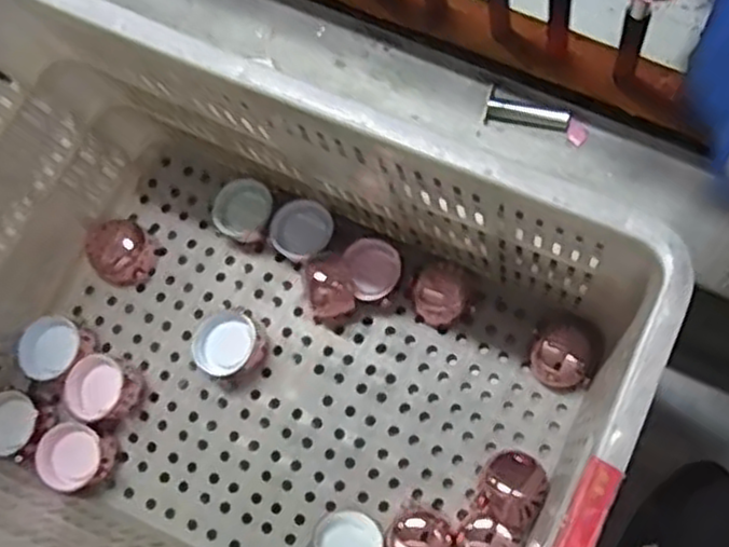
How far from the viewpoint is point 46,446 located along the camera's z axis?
749 millimetres

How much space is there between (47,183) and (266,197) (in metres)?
0.179

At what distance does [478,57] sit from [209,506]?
0.456 m

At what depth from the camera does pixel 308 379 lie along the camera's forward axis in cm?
74.1

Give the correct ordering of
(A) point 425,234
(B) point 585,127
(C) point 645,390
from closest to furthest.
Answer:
(C) point 645,390, (B) point 585,127, (A) point 425,234

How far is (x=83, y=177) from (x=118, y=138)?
0.153 feet

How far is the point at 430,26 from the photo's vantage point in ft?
2.003

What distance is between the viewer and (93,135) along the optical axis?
743 mm

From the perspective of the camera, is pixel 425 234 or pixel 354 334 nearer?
pixel 425 234

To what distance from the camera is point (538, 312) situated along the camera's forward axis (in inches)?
28.64

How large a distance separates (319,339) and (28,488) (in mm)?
258

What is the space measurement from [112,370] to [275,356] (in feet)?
0.465

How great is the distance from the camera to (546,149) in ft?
1.951

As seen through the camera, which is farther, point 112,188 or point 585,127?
point 112,188

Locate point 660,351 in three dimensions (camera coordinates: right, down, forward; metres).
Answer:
(0.167, 0.044, 0.423)

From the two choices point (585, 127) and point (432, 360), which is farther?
point (432, 360)

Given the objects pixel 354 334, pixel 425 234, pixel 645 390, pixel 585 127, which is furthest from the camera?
pixel 354 334

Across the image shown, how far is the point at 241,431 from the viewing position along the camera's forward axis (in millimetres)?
742

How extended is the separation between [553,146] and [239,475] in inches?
15.86

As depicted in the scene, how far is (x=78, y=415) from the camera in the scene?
734mm

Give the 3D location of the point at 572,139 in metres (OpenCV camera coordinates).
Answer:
(0.161, -0.104, 0.588)

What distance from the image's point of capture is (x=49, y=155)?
71.0cm

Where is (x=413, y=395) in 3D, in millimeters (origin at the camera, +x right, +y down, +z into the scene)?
(48, 112, 729)
